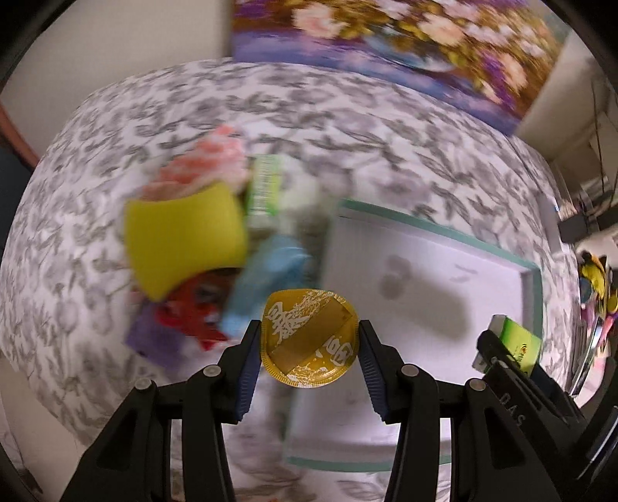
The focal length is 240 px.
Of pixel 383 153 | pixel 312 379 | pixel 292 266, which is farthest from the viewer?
pixel 383 153

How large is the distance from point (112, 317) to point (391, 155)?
370mm

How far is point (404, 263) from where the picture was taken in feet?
0.708

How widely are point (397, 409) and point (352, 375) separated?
0.136 metres

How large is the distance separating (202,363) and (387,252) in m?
0.199

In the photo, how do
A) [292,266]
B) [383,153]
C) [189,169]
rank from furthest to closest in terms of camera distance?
1. [383,153]
2. [189,169]
3. [292,266]

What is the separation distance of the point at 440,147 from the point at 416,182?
9.7cm

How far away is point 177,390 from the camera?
6.7 cm

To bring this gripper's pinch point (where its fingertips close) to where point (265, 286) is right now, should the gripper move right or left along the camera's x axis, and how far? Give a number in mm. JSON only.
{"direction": "left", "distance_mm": 26}

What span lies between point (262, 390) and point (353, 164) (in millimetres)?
248

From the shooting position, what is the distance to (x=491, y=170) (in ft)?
0.890

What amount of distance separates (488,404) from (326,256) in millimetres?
176

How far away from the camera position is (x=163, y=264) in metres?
0.143

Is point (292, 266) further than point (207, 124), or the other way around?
point (207, 124)

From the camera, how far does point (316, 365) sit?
0.103 m

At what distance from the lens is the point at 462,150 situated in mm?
274

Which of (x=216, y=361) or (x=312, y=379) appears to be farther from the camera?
(x=216, y=361)

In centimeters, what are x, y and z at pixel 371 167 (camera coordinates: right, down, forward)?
(7.3, -11.1, 24.7)

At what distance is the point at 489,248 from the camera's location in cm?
20.5

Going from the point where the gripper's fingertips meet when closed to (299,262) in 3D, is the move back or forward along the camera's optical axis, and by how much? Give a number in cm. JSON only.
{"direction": "forward", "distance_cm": 1.9}

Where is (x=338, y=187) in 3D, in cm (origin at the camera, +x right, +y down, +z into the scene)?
(3.2, -8.1, 23.6)

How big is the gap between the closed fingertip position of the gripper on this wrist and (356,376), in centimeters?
9.3

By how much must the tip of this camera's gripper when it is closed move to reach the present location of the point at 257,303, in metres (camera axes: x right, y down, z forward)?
(-0.032, -0.010, 0.017)

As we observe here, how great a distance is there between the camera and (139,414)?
0.048 meters

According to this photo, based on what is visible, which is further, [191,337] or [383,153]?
[383,153]

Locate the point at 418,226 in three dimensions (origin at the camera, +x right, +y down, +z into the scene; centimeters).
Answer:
(10.6, -3.8, 20.7)

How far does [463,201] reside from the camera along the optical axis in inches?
9.76
